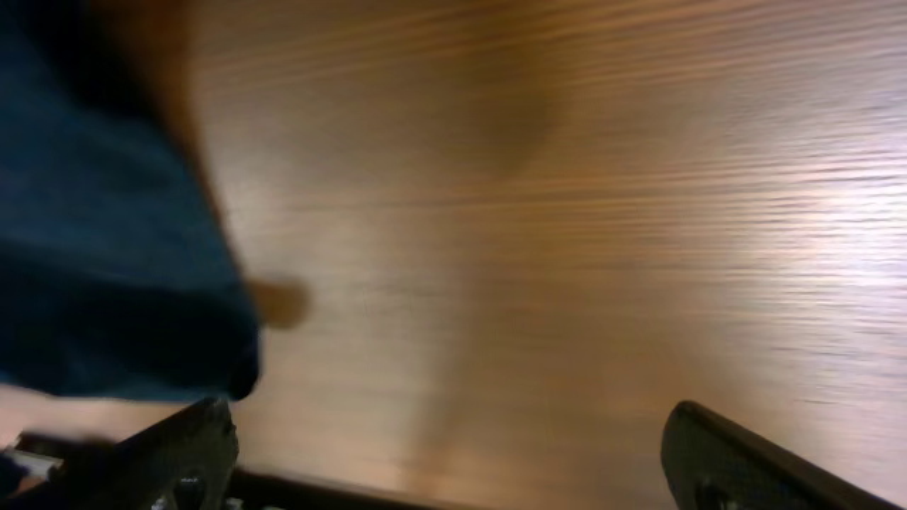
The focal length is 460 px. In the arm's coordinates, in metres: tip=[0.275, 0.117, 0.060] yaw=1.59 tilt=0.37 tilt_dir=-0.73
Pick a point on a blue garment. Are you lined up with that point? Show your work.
Blue garment: at (131, 323)
Spot straight below the gripper: (508, 221)
Offset right in the image ≈ -0.196 m
Offset up in the image ≈ -0.100 m
Image right, in the arm's axes = (cos(yaw), sin(yaw)) = (cos(1.59), sin(1.59)) = (-0.019, 1.000)
Image up, in the arm's axes = (-sin(yaw), cos(yaw)) = (-1.000, -0.019)
Move = offset right × image right + offset up × image up = -0.196 × (-0.019, 1.000) + (-0.100) × (-1.000, -0.019) = (0.104, -0.194) m
Target = tip + move = (0.275, 0.117) + (0.104, -0.194) = (0.379, -0.077) m
Distance to move = √(0.104² + (-0.194)²) = 0.220 m
Lined up (within 0.02 m)? 0.220 ≥ 0.02, so no
